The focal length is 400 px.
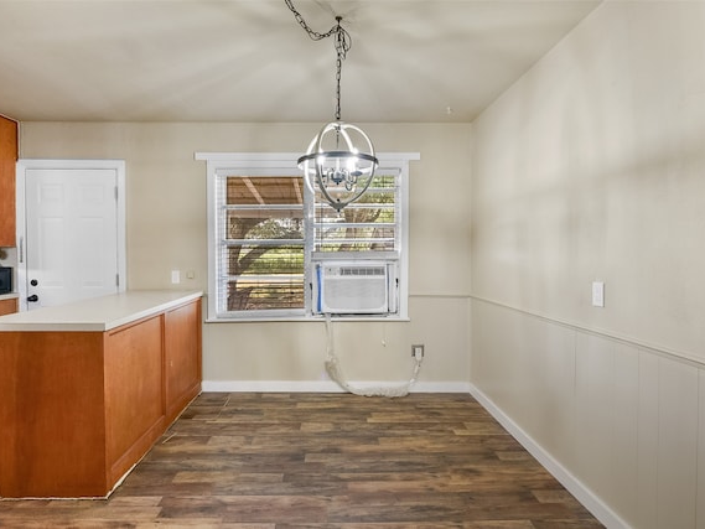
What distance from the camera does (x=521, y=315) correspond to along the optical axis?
112 inches

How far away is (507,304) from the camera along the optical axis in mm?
3066

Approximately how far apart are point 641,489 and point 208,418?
2.77 metres

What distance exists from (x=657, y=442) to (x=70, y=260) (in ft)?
14.5

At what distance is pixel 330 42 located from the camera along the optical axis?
235 centimetres

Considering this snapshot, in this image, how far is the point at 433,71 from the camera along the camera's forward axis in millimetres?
2731

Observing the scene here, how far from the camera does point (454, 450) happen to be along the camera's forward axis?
269cm

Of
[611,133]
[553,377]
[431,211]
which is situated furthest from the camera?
[431,211]

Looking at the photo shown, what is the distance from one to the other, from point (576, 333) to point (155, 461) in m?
2.61

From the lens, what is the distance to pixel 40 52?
239 centimetres

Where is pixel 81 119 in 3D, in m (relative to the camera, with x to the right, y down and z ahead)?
(-2.46, -1.31, 3.57)

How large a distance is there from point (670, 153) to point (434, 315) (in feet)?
8.18

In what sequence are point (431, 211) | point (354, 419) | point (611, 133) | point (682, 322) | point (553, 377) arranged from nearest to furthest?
point (682, 322), point (611, 133), point (553, 377), point (354, 419), point (431, 211)

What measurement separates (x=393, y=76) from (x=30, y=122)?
334cm

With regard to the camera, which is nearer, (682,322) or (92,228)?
(682,322)

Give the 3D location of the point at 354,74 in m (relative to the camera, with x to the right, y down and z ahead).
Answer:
(0.01, -1.30, 2.76)

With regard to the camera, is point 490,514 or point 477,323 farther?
point 477,323

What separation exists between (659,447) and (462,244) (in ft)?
7.83

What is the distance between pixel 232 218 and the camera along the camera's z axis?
381 centimetres

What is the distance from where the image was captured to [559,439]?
238 centimetres

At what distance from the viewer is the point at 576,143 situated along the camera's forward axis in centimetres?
219

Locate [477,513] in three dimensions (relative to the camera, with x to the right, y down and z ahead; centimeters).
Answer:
(63, 126, 205)

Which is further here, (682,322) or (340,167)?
(340,167)
